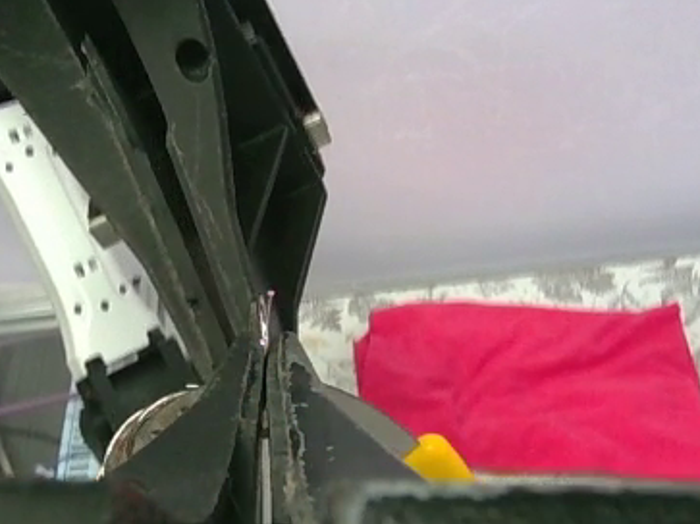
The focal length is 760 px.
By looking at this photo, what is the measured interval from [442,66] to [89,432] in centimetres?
49.2

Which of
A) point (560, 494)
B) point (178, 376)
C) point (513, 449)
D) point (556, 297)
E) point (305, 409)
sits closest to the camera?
point (560, 494)

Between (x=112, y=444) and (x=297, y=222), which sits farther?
(x=112, y=444)

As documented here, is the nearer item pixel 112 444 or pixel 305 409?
pixel 305 409

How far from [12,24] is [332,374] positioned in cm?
57.5

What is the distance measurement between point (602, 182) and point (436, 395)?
374 millimetres

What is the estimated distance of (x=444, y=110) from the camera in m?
0.80

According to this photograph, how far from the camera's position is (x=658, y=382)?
2.266ft

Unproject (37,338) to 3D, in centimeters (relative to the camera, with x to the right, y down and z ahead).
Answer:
(-33.9, 8.3, 79.0)

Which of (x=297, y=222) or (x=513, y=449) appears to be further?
(x=513, y=449)

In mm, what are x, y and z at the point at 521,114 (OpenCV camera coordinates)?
(179, -156, 816)

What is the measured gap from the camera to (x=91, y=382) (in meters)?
0.49

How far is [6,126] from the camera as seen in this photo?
0.49 meters

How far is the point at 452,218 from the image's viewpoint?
872 mm

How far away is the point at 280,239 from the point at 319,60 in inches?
22.43

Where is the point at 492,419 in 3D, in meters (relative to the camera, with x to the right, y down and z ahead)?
(0.117, 0.130, 0.641)

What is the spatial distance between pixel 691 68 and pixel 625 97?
72 mm

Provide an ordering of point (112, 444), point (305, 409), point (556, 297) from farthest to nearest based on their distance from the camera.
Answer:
point (556, 297) → point (112, 444) → point (305, 409)

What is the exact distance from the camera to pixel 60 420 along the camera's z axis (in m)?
0.67

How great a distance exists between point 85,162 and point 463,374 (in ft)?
1.79

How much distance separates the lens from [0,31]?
0.16 metres

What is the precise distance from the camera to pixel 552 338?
0.73 meters

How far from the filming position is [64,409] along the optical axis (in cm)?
67.6
